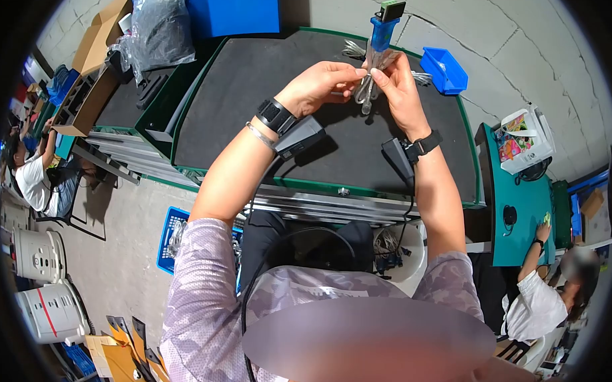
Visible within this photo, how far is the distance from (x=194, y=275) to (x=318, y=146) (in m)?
0.28

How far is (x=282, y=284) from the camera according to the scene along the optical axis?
11.21 inches

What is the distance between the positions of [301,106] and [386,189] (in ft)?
0.69

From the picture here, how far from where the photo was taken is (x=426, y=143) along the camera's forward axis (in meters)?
0.28

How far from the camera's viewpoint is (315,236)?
3.458 feet

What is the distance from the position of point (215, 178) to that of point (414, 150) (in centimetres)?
30.8

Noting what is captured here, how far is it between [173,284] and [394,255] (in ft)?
3.38

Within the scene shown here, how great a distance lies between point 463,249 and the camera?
0.28 m

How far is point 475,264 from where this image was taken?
81.3 centimetres

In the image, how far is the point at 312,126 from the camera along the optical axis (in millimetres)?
263

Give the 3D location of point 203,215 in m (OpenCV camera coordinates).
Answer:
(-0.152, 0.036, 0.277)

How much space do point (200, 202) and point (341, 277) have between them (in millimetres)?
259

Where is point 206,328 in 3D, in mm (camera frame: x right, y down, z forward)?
(-103, 139, 155)

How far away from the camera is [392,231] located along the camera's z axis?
102.7 cm

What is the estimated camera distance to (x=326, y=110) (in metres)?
0.61

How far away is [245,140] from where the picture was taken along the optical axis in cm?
27.9

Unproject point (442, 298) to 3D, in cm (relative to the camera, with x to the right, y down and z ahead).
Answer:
(19.8, 15.8, 22.1)
